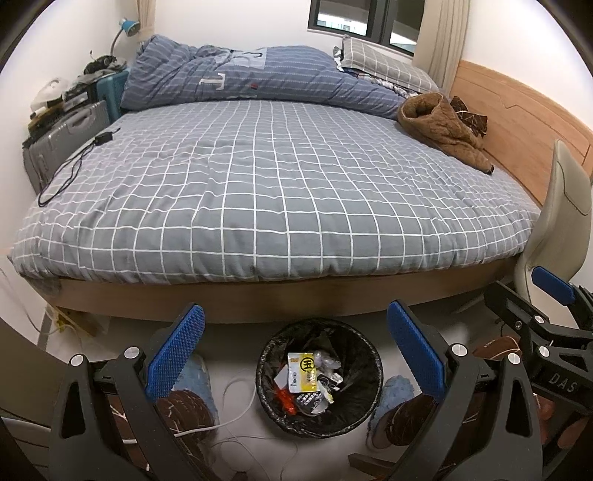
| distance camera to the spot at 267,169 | 45.0 cm |
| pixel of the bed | 274,192 |
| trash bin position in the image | 320,381 |
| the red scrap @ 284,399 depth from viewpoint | 49.3 cm |
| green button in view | no |
